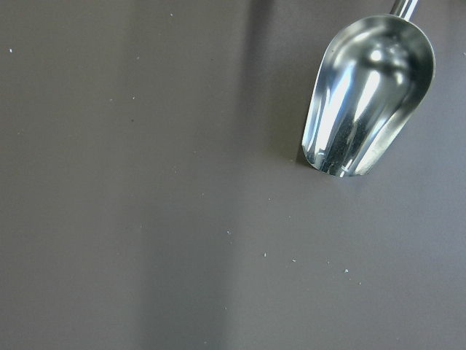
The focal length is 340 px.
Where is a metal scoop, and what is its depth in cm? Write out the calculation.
Location: (368, 99)
Edges: (323, 56), (411, 114)
Apparent size = sqrt((411 - 323)^2 + (114 - 56)^2) = 105 px
True size ≈ 9.6 cm
Distance = focal length * true size / apparent size = 340 * 9.6 / 105 = 31.1 cm
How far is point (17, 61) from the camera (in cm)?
35.6
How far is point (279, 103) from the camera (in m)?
0.340
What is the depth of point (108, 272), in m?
0.342
